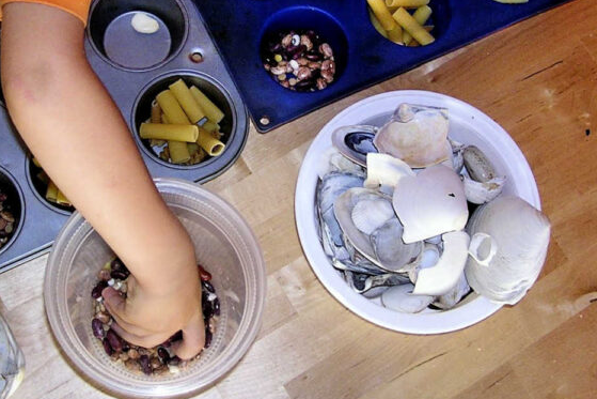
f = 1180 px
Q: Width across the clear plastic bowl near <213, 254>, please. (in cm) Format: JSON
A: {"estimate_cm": 14.9}
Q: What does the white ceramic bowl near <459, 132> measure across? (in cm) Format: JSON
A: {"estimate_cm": 17.2}
